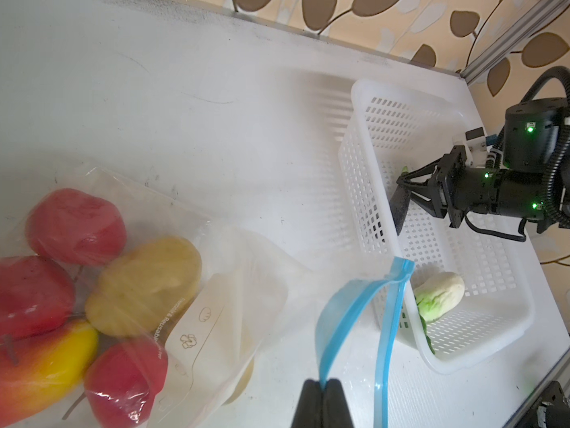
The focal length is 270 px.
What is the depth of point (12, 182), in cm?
23.5
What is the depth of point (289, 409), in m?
0.296
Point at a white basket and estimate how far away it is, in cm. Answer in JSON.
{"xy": [405, 125], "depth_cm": 43.7}
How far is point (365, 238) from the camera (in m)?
0.381
